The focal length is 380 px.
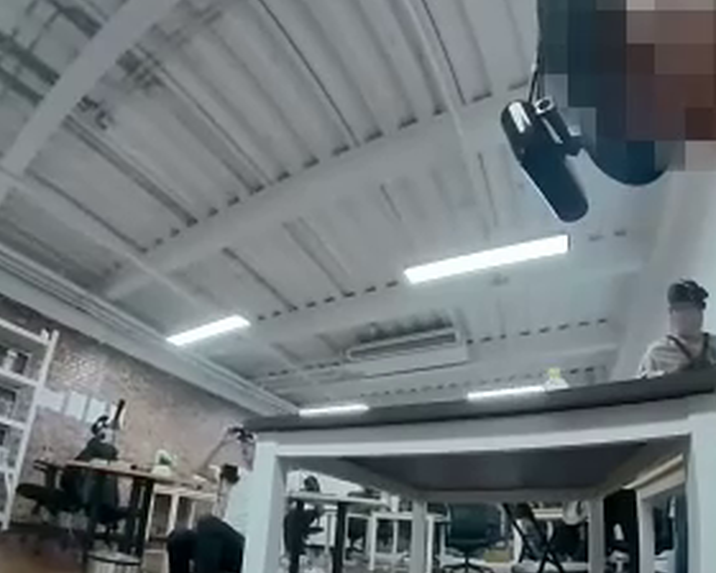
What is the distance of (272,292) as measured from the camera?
440.5cm

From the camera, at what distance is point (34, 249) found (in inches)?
133.32

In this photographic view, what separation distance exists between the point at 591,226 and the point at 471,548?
371.9 cm

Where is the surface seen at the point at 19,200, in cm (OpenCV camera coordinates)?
(-302.9, -100.4, 283.4)

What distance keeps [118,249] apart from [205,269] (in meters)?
1.05

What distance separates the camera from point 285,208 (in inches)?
115.36

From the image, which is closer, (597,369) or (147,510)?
(147,510)

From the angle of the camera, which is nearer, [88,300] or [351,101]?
[351,101]

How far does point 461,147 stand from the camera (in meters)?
2.37

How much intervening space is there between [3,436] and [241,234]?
3029 millimetres

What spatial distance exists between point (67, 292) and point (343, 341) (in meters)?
3.51

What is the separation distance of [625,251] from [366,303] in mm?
2560

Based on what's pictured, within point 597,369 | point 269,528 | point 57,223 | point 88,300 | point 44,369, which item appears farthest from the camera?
point 597,369

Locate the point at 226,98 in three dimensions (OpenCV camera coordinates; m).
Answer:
(-0.805, -1.274, 2.456)

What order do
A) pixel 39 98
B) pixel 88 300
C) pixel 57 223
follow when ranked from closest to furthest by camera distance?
1. pixel 39 98
2. pixel 57 223
3. pixel 88 300

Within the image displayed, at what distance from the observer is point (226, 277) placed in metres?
4.13

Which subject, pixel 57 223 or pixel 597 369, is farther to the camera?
pixel 597 369

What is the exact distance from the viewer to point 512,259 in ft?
9.51

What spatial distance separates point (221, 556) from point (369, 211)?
110.60 inches

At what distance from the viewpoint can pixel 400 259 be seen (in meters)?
3.92

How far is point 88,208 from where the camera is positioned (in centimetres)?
310.5

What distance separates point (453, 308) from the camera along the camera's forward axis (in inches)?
182.90

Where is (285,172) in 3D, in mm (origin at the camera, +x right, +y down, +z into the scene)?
(-534, -889, 3009)
